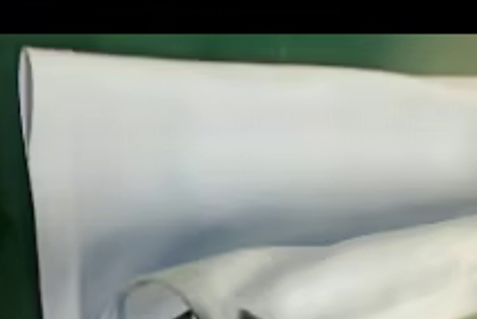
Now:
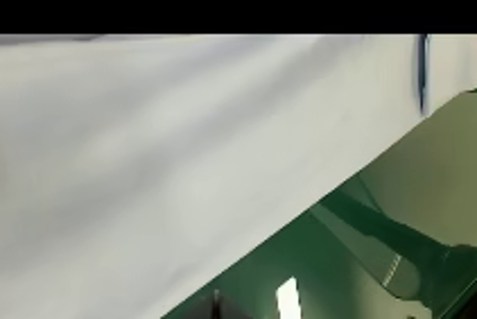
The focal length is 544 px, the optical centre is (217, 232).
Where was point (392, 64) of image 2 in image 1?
out of view
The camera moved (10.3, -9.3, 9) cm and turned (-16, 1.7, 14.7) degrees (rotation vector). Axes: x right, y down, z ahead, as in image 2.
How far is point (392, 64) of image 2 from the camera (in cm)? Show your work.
Same point in image 1: out of view, so can't triangulate
Estimated depth ≈ 41.1 cm
